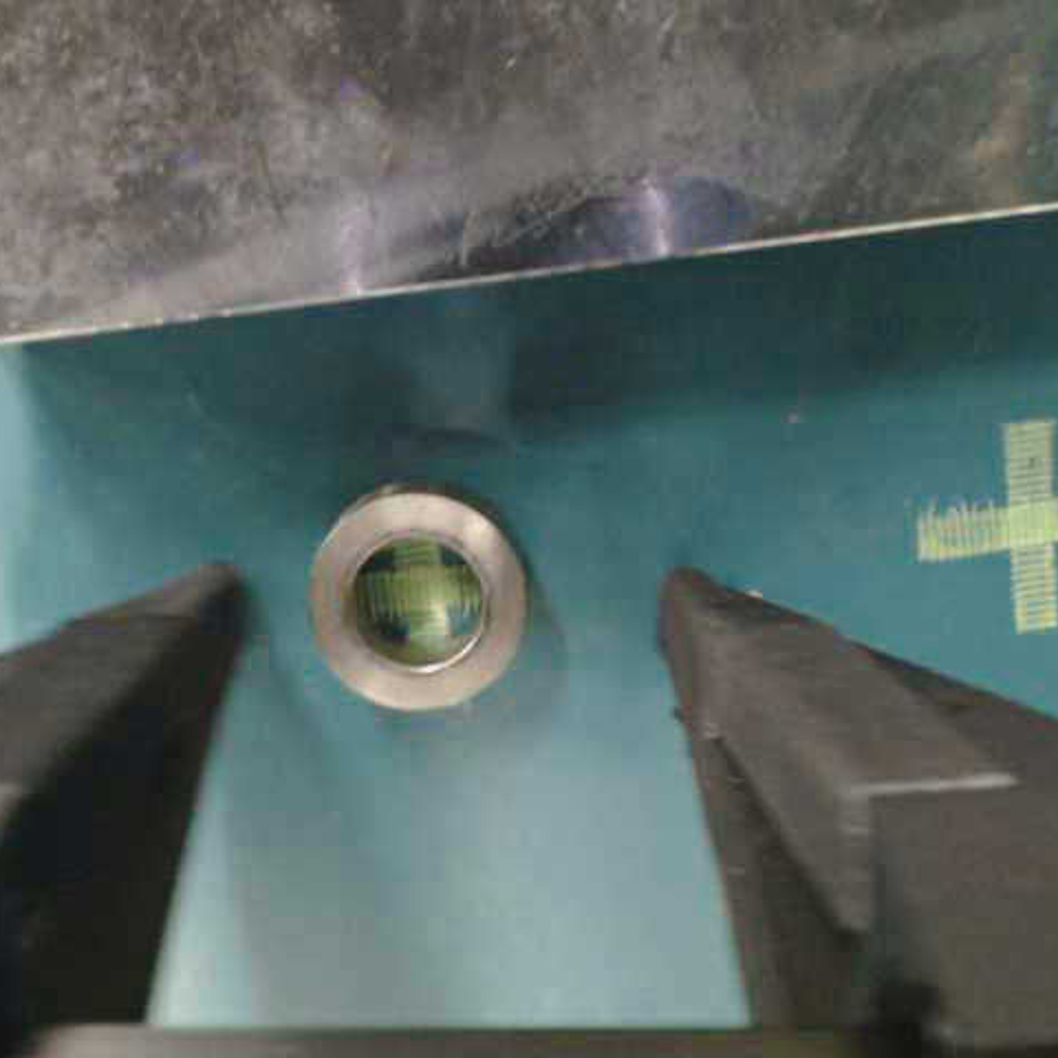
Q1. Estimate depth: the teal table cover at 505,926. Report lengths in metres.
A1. 0.177 m.

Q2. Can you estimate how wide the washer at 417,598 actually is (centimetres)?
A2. 2.4 cm.

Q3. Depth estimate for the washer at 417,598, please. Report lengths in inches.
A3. 6.6 in.

